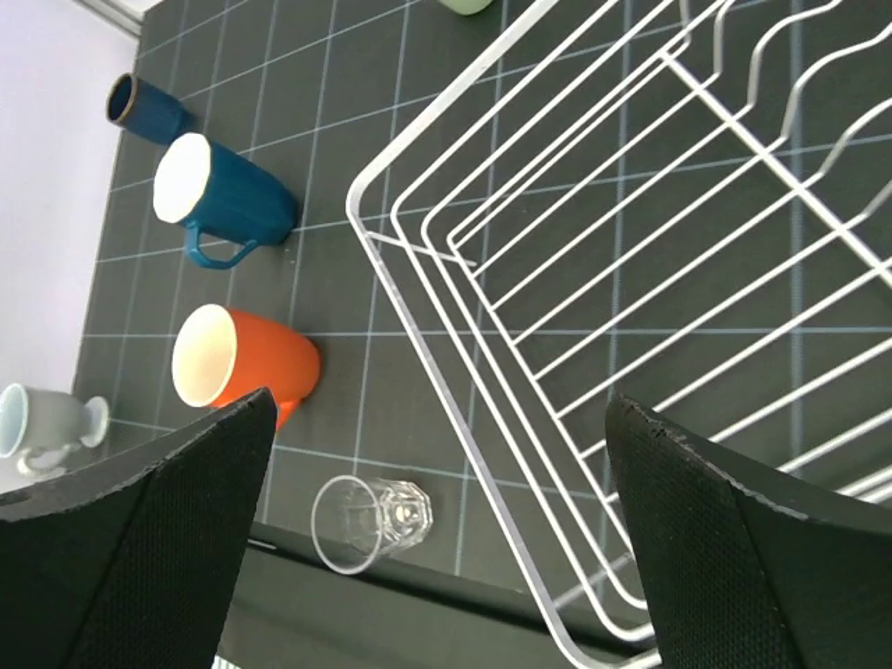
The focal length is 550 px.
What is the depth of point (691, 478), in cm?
9.6
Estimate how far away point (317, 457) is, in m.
0.487
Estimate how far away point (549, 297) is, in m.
0.391
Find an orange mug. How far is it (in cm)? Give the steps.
Pixel: (212, 358)
Edge pixels: (175, 348), (315, 384)
Size in the image = sqrt((315 - 175)^2 + (384 - 348)^2) = 145 px
Real size: about 12.0 cm
Distance = focal length * real size / size in the image = 550 * 12.0 / 145 = 45.5 cm
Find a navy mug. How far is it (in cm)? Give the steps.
Pixel: (141, 108)
Edge pixels: (138, 134), (160, 90)
Size in the image = sqrt((160 - 138)^2 + (134 - 90)^2) = 49 px
Real size: about 6.0 cm
Distance = focal length * real size / size in the image = 550 * 6.0 / 49 = 67.3 cm
